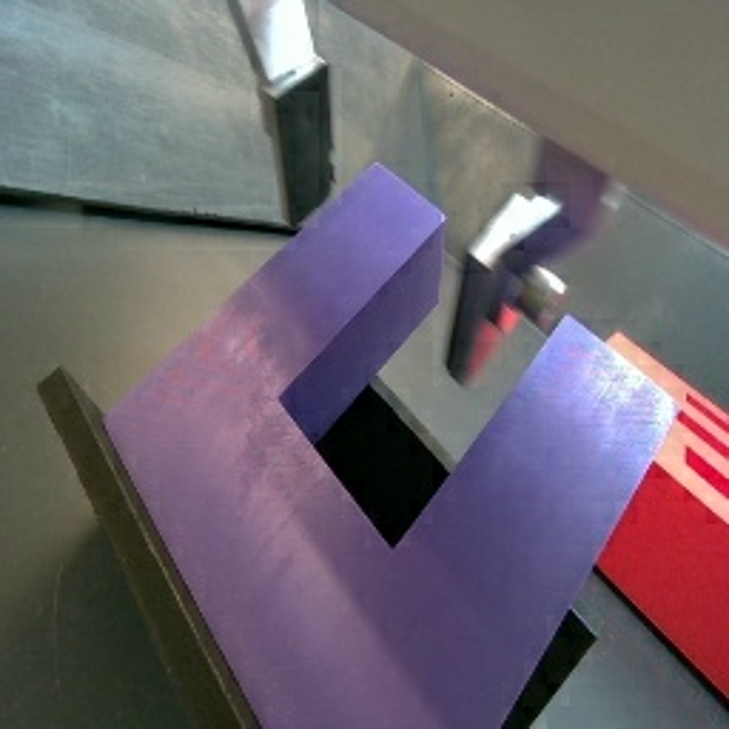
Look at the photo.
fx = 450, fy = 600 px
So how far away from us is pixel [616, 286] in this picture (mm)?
476 mm
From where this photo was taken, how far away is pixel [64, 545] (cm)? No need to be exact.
12 cm
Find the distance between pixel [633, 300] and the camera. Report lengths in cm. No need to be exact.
47 cm
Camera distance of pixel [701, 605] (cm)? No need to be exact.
20 cm
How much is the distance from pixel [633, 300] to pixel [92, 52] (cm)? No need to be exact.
50 cm
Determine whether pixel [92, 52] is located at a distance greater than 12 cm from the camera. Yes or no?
yes
